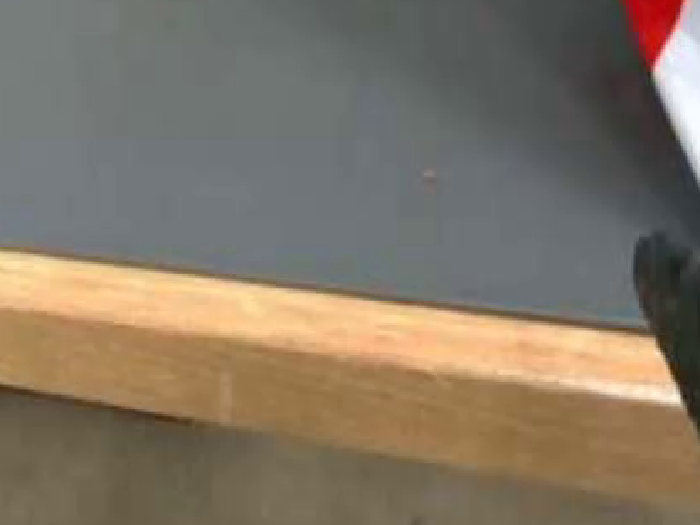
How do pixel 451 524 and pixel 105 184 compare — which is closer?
pixel 105 184

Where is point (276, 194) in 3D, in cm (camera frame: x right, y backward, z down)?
(-2.0, -22.1, -1.4)

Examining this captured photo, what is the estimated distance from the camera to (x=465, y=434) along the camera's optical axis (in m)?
0.190

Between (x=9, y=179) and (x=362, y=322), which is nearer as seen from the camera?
(x=362, y=322)

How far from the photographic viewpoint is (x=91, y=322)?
19.5 centimetres

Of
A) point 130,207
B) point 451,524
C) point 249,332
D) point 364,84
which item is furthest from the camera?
point 451,524

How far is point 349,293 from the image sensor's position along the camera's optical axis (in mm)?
198

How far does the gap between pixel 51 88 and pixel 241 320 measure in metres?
0.115

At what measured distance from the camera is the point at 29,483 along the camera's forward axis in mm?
1168

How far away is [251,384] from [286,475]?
3.290 ft

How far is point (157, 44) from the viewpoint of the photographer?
0.277 meters

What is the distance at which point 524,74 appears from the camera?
0.254m

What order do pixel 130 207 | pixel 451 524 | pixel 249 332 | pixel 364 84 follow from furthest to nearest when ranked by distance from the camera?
pixel 451 524, pixel 364 84, pixel 130 207, pixel 249 332

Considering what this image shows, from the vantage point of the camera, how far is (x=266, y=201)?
0.720 ft

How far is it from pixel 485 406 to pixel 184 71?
5.32 inches

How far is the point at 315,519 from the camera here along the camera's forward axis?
1.126 m

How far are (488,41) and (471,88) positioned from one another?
0.91 inches

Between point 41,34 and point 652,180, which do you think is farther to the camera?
point 41,34

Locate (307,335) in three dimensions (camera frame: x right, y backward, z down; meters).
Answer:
(-0.011, -0.190, 0.013)

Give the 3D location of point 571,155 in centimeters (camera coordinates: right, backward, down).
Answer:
(5.8, -22.7, -2.1)

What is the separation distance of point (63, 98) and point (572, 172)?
0.157 m

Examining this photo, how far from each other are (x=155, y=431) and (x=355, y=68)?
3.417 feet

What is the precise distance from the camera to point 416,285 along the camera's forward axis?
0.198m
